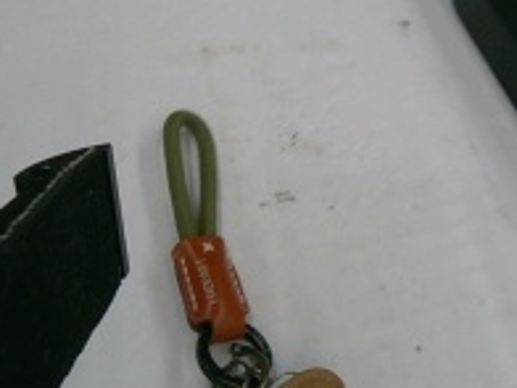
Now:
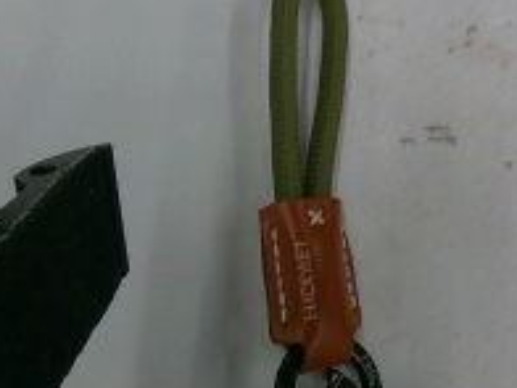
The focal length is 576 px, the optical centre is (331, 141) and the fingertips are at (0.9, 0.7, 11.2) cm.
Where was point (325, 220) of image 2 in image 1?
[215, 248]
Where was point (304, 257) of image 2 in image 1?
[203, 268]
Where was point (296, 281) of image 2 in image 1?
[200, 283]
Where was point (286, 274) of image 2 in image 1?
[193, 282]
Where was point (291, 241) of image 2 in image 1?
[193, 261]
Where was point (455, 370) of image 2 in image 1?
[320, 334]
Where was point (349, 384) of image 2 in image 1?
[247, 348]
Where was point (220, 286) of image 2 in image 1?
[151, 312]
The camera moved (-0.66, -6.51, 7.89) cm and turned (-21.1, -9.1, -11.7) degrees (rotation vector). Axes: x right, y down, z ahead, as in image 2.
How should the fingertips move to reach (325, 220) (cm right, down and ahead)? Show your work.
Same point in image 1: (215, 248)
Lens distortion: small
With the camera's turn undone = (215, 248) rotated by (21.1, 9.1, 11.7) degrees = (311, 18)
Parallax in y = 18 − 220 = -202 px
Pixels from centre = 18 − 141 = -123 px
Depth = (focal length × move down − pixels from centre × move ahead) / parallax = (576 × (-6.51) − (-123) × 7.89) / (-202) = (-3749.76 − (-970.47)) / (-202) = -2779.29 / (-202) = 13.8 cm
Right of the camera = (x − centre x) × depth / focal length = (325 − 331) × 13.8 / 576 = -0.1 cm
Down from the camera = (y − centre y) × depth / focal length = (220 − 141) × 13.8 / 576 = 1.9 cm
From the fingertips = (right, down, depth) − fingertips = (-0.1, 1.9, 13.8) − (0.9, 0.7, 11.2) = (-1.0, 1.2, 2.6) cm
If I closed now, would that point be between the fingertips? no
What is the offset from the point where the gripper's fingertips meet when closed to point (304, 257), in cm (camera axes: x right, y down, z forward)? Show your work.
Same point in image 1: (203, 268)
Lens distortion: small
With the camera's turn undone = (203, 268) rotated by (21.1, 9.1, 11.7) degrees = (297, 35)
Parallax in y = 35 − 257 = -222 px
Pixels from centre = 35 − 141 = -106 px
Depth = (focal length × move down − pixels from centre × move ahead) / parallax = (576 × (-6.51) − (-106) × 7.89) / (-222) = (-3749.76 − (-836.34)) / (-222) = -2913.42 / (-222) = 13.1 cm
Right of the camera = (x − centre x) × depth / focal length = (304 − 331) × 13.1 / 576 = -0.6 cm
Down from the camera = (y − centre y) × depth / focal length = (257 − 141) × 13.1 / 576 = 2.6 cm
From the fingertips = (right, down, depth) − fingertips = (-0.6, 2.6, 13.1) − (0.9, 0.7, 11.2) = (-1.5, 1.9, 1.9) cm
If I closed now, would that point be between the fingertips? no
